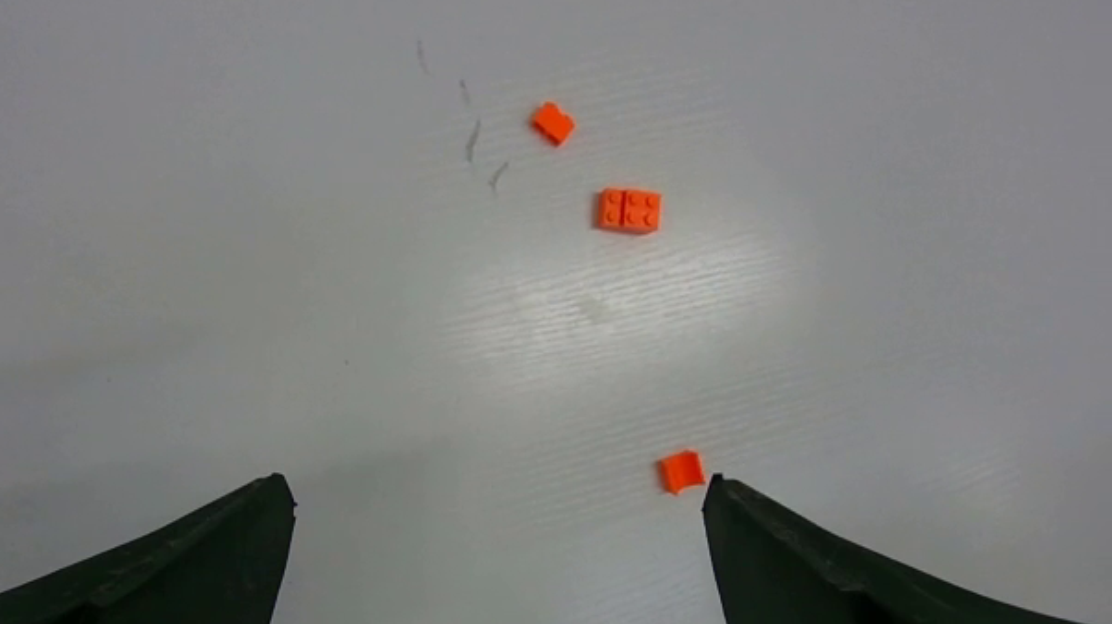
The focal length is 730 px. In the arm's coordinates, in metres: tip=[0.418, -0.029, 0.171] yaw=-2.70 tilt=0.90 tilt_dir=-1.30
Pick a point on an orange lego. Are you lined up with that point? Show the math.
Orange lego: at (682, 469)
Spot straight below the gripper: (429, 451)
Offset right in the image ~ 0.113 m
Offset up in the image ~ -0.010 m
Image right, in the arm's axes = (cos(yaw), sin(yaw)) = (cos(-2.70), sin(-2.70)) = (-0.904, -0.427)
Image up, in the arm's axes = (-sin(yaw), cos(yaw)) = (0.427, -0.904)
Move = offset right * image right + offset up * image up = 0.113 * (-0.904, -0.427) + (-0.010) * (0.427, -0.904) = (-0.106, -0.039) m
Goal = tip + move = (0.418, -0.029) + (-0.106, -0.039) = (0.312, -0.068) m
Distance to move = sqrt((-0.106)**2 + (-0.039)**2) = 0.113 m
Lined up (within 0.02 m)? 0.113 >= 0.02, so no
